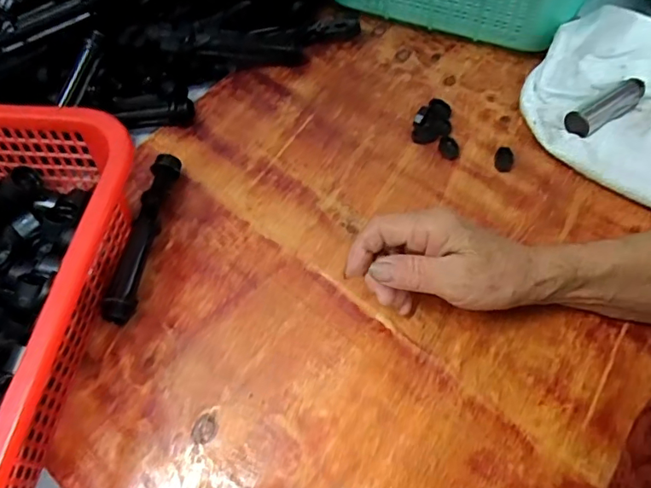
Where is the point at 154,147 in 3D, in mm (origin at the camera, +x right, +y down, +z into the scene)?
(-156, -88, 465)

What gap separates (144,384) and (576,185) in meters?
0.371

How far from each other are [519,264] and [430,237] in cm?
5.8

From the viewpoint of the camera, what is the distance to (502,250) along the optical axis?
1.053 feet

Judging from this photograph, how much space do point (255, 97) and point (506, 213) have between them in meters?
0.254

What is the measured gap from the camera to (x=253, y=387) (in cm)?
35.4

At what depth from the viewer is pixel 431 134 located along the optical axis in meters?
0.454

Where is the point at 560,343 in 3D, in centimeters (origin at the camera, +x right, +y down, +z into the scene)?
(16.6, 7.0, 35.9)

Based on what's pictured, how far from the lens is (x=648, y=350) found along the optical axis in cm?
35.3

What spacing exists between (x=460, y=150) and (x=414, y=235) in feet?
0.493

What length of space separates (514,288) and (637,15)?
0.322m

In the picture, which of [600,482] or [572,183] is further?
[572,183]

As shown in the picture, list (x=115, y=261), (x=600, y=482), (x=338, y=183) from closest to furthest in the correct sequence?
(x=600, y=482)
(x=115, y=261)
(x=338, y=183)

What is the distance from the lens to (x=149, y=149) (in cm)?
46.4

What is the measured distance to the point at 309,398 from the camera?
1.145 feet

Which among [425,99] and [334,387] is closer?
[334,387]

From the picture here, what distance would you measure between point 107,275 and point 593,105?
0.418m

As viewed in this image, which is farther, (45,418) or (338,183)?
(338,183)

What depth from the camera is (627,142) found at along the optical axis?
0.419 metres

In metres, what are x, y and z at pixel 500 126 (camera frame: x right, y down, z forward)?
(0.157, -0.106, 0.459)

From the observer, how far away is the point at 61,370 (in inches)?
12.88

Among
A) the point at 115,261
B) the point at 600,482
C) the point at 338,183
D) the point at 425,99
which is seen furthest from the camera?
the point at 425,99

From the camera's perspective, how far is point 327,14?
529 millimetres
